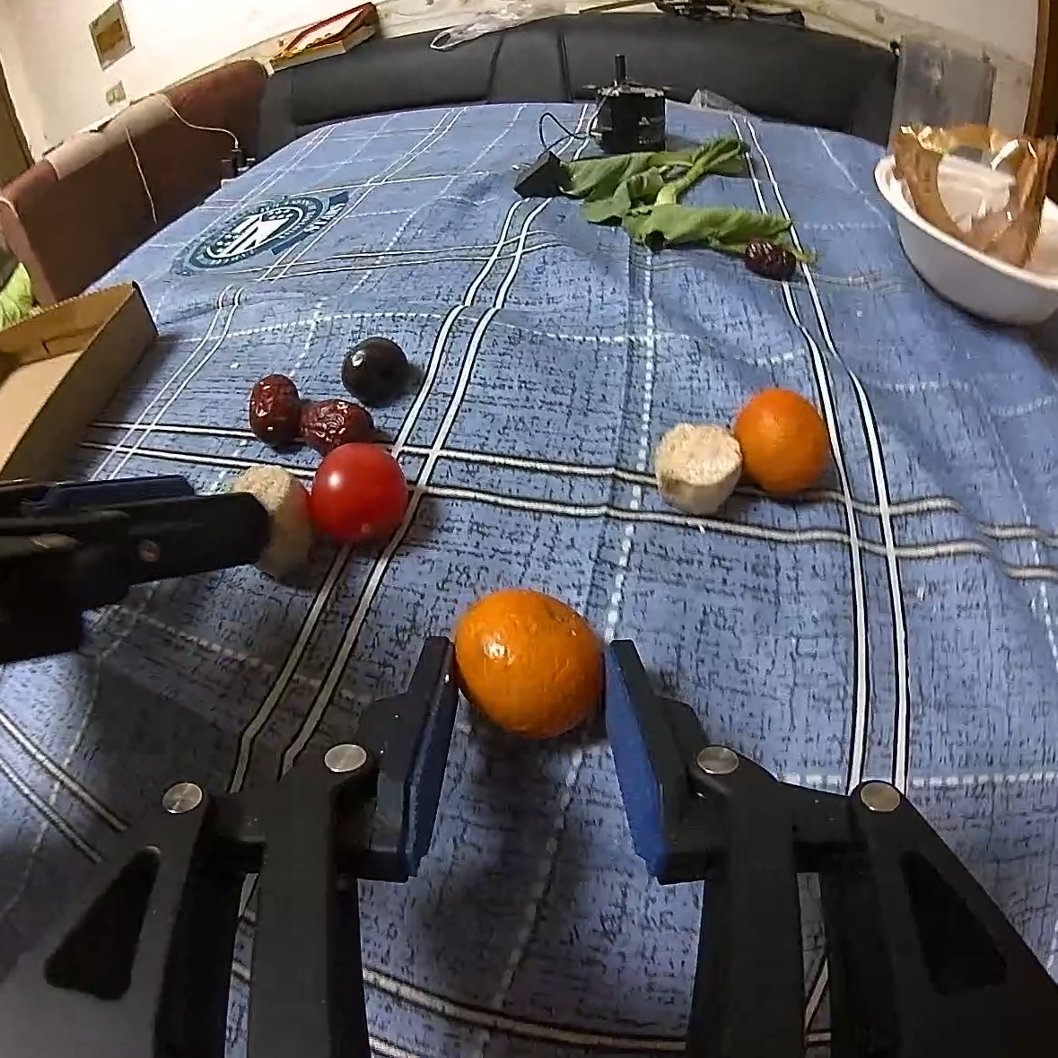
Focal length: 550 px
Depth reading at the red tomato (inches)?
Around 6.2 inches
Judging from the image, how far is the white bowl near column 954, row 270 from the red tomato near column 361, row 493 (inches)?
Around 11.7 inches
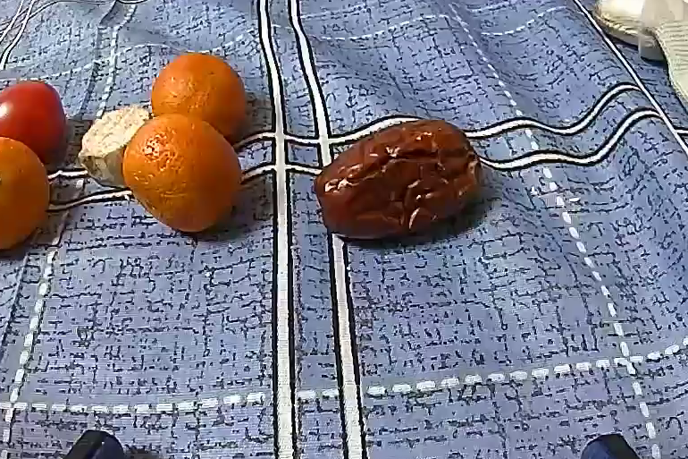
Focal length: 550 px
Depth reading at the wrinkled date near column 401, row 181 (inches)?
Around 5.4 inches
Judging from the image, how far is the tomato near column 29, row 112 from the wrinkled date near column 401, row 181 (inches)?
Around 5.1 inches
